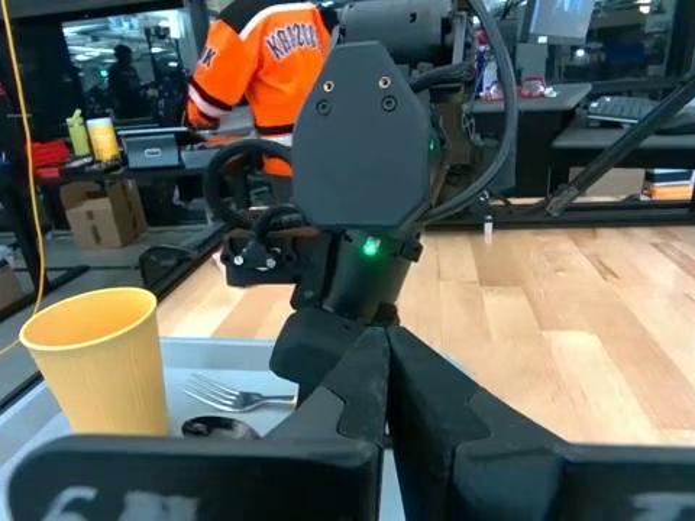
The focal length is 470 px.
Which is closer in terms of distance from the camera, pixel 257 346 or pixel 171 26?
pixel 257 346

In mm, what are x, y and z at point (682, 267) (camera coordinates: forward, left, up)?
(593, -423, -8)

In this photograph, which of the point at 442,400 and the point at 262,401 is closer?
the point at 442,400

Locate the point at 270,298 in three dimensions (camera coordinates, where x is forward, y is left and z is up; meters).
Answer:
(0.577, 0.096, -0.047)

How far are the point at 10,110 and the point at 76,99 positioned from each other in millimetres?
1583

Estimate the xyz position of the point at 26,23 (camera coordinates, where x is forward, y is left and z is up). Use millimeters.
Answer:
(3211, 2239, 1651)

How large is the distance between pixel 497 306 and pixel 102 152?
2135 millimetres

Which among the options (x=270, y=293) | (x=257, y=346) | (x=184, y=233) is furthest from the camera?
(x=184, y=233)

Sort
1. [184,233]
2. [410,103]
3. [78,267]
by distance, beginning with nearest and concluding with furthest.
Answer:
[410,103], [78,267], [184,233]

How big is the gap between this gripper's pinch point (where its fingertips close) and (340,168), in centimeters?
12.0

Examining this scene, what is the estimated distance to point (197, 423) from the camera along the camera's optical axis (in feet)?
1.191

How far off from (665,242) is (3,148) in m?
2.386

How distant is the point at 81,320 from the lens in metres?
0.313

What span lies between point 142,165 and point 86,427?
6.339 ft

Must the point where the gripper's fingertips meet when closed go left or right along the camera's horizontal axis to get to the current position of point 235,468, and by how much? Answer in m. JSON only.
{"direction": "left", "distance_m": 0.017}

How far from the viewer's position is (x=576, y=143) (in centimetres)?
108.9

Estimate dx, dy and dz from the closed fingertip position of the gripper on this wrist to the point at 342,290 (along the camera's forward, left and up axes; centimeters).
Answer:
(15.4, 1.1, 0.3)

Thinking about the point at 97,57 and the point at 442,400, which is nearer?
the point at 442,400

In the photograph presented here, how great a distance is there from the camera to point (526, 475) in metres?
0.041

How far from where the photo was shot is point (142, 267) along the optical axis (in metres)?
0.663

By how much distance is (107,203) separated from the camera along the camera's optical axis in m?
3.106

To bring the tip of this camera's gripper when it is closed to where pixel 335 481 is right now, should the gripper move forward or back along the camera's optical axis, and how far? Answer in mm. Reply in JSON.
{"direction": "back", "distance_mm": 74}

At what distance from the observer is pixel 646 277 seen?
1.878 ft

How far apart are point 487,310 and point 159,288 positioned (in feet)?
1.328

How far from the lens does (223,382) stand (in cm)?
41.1

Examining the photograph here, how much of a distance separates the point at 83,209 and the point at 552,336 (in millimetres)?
3358

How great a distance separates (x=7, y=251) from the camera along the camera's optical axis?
2.535 metres
